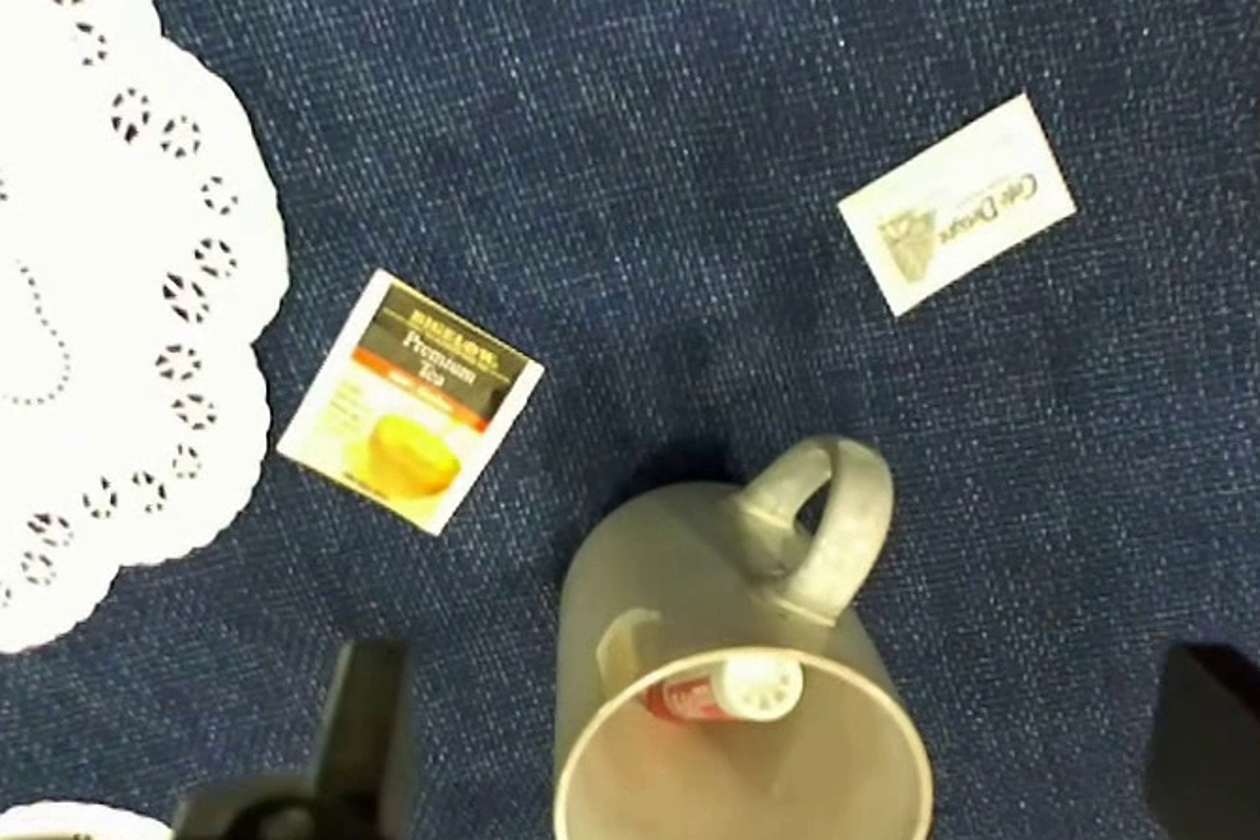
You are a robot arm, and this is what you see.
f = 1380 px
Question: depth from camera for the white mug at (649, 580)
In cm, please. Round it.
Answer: 36 cm

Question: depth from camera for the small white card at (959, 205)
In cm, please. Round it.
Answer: 39 cm

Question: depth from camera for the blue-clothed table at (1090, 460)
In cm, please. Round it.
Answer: 42 cm

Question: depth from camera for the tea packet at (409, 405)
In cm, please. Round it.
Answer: 41 cm

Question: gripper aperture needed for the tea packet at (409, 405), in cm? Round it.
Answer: 6 cm

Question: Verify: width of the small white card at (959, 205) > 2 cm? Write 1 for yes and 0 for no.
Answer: 1

